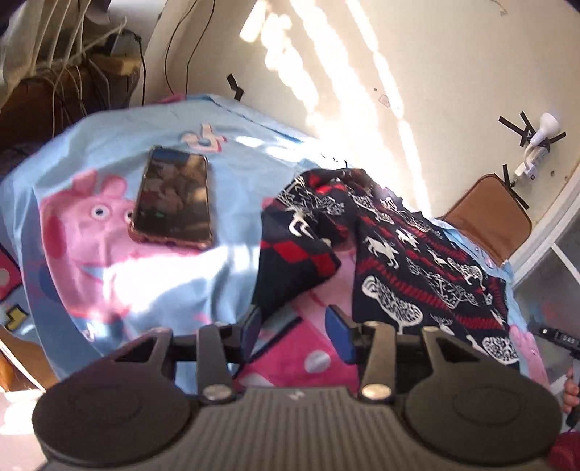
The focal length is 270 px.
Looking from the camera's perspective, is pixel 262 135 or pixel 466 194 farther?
pixel 466 194

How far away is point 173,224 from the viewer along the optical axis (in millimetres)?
217

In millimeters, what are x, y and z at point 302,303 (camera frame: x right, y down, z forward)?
(6, 50, 236)

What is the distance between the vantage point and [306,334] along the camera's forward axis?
212 mm

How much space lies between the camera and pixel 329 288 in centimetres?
26.9

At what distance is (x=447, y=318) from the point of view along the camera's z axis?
0.313 meters

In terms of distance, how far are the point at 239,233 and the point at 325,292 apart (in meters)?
0.103

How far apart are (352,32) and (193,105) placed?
0.420 metres

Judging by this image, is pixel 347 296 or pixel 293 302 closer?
pixel 293 302

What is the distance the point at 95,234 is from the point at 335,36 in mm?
655

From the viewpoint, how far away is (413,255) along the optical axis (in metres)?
0.407

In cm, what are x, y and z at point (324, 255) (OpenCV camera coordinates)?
(2.6, 0.7, 24.4)

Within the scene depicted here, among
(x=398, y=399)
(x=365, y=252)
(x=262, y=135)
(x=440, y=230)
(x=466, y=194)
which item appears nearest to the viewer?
(x=398, y=399)

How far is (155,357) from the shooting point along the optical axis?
0.231 ft

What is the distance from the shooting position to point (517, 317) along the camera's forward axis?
1.711 feet

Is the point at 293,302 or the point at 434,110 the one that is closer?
the point at 293,302

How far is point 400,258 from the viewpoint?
353mm

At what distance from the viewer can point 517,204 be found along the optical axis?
65.4 centimetres

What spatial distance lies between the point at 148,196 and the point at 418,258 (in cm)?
39.2

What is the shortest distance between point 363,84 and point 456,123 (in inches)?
10.87

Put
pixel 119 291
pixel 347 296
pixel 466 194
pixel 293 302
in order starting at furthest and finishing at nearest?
pixel 466 194, pixel 347 296, pixel 293 302, pixel 119 291

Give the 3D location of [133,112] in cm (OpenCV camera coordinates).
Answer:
(-26.6, -22.0, 34.0)

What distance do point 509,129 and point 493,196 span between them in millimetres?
219
